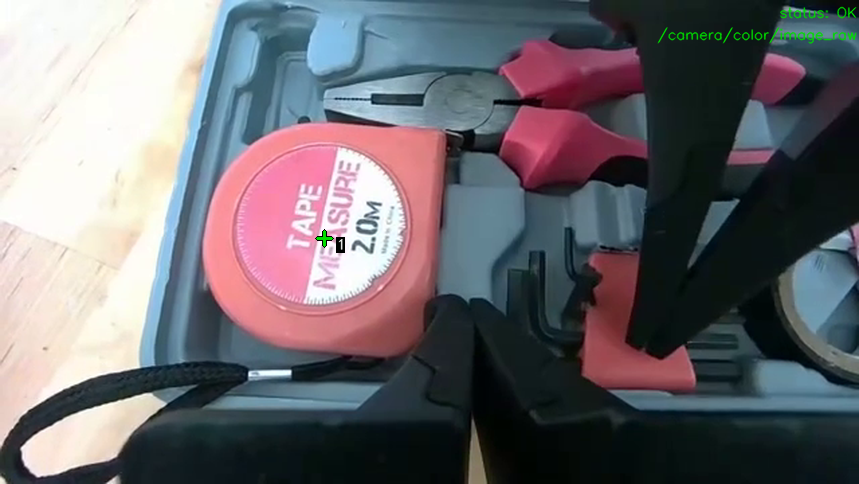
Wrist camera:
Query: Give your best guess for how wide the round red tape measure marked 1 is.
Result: 2.4 in
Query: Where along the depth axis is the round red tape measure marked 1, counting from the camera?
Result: 4.5 in
